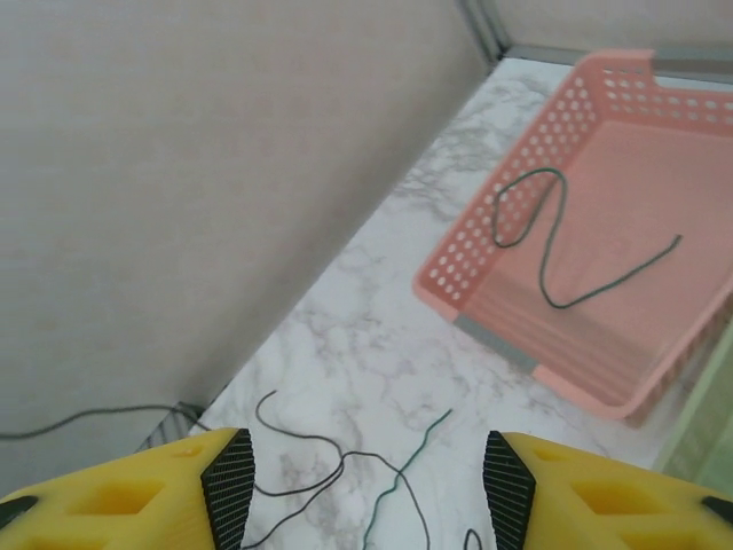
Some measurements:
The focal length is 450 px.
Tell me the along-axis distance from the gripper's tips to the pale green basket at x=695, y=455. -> approx. 141 millimetres
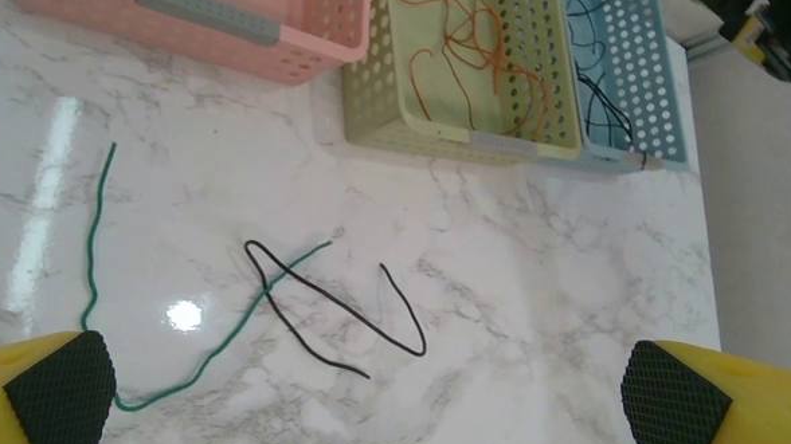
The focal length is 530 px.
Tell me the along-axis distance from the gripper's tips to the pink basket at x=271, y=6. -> approx. 361 millimetres
